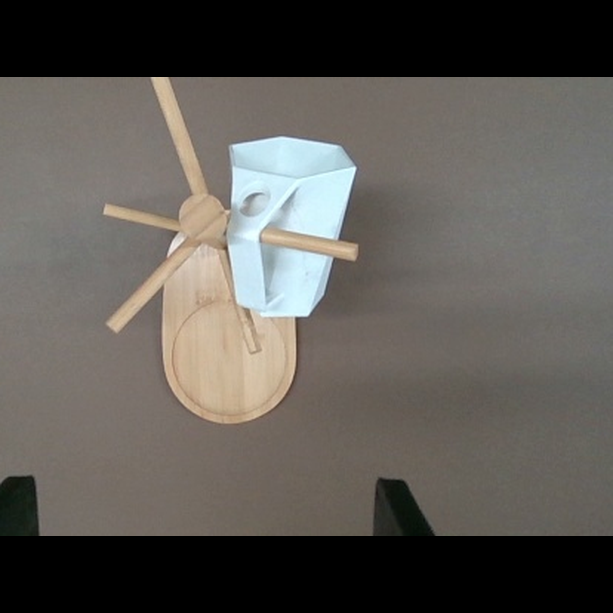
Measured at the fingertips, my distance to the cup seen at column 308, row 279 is 198mm.
